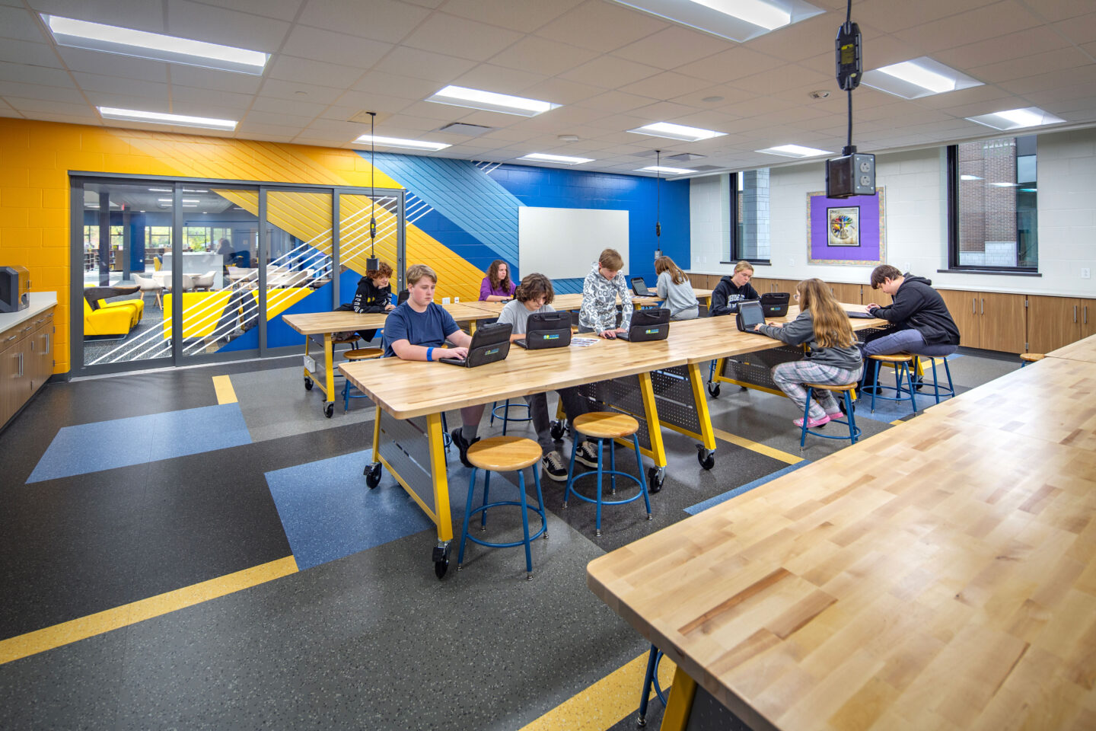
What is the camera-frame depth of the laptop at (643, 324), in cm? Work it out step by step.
Opposite edges: (617, 335), (668, 332)
True size parallel to the image plane: about 34.3 cm
Size in the image = sqrt((668 - 617)^2 + (335 - 332)^2) = 51 px
Focal length: about 580 px
Distance from the camera = focal length * true size / size in the image = 580 * 34.3 / 51 = 390.1 cm
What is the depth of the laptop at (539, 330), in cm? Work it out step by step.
Opposite edges: (513, 341), (571, 338)
True size parallel to the image plane: about 36.3 cm
Size in the image = sqrt((571 - 513)^2 + (341 - 338)^2) = 58 px
Distance from the camera = focal length * true size / size in the image = 580 * 36.3 / 58 = 363.0 cm
